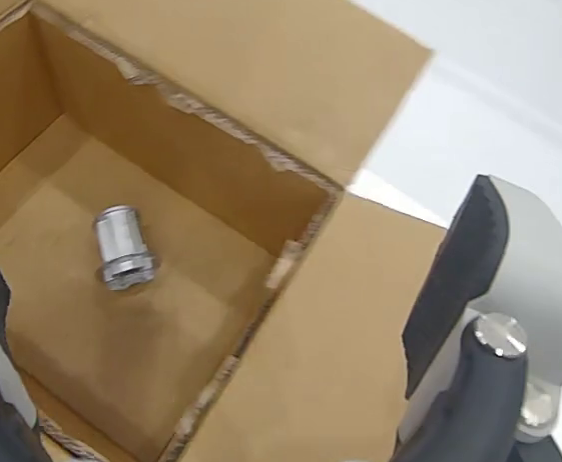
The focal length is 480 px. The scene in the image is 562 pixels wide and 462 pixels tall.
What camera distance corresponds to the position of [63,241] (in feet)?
1.47

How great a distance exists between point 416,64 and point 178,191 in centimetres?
26.2

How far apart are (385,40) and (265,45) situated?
0.287ft

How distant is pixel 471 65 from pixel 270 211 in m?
1.38

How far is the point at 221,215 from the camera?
1.565 feet

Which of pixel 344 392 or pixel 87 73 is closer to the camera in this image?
pixel 344 392

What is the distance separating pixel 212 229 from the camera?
1.581 feet

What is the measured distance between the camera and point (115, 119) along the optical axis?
43.4 centimetres

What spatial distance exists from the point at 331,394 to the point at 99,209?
0.948 feet

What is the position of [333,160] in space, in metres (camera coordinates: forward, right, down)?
(0.352, 0.035, -0.045)

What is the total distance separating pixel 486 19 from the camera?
165.2 centimetres

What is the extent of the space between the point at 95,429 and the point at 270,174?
0.24 m

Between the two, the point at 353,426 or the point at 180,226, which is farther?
the point at 180,226

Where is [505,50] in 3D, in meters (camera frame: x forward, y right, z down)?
(1.606, 0.748, -0.581)

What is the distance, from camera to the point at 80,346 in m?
0.42

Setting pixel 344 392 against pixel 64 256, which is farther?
pixel 64 256

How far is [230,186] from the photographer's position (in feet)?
1.38

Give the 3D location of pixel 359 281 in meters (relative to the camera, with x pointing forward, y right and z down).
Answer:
(0.321, 0.047, 0.036)

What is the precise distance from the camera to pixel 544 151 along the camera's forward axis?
1.47 metres

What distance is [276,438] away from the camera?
0.925 ft

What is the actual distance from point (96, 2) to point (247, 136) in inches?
6.50
